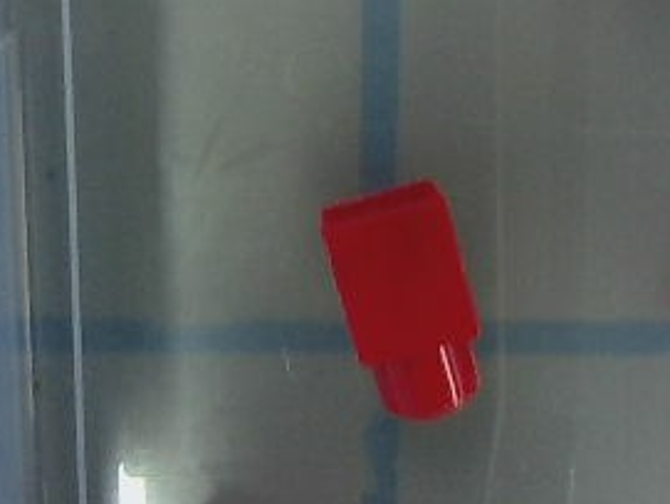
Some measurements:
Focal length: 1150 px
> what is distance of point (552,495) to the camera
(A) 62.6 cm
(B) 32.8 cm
B
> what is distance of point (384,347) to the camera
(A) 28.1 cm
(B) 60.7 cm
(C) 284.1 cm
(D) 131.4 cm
A
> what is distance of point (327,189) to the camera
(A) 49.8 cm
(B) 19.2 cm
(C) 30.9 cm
C
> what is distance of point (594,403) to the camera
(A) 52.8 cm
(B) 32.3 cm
B
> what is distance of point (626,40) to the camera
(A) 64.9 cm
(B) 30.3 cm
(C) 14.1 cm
B
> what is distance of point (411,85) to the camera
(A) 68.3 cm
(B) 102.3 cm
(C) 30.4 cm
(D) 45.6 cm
C
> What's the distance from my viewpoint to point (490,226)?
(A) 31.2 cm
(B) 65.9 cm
A
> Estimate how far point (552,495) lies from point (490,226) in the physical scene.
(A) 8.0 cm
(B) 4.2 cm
A
